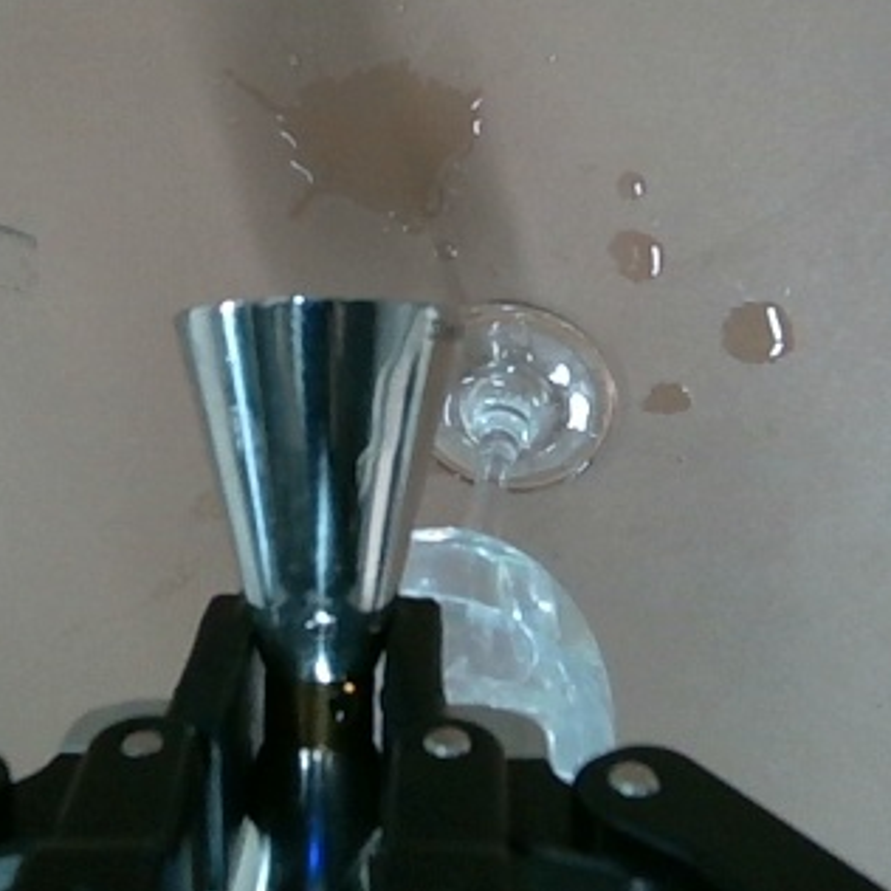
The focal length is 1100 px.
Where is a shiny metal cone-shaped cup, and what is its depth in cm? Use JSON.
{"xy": [320, 390], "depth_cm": 13.5}
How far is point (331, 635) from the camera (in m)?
0.14
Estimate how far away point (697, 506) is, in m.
0.36
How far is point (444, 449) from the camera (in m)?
0.37
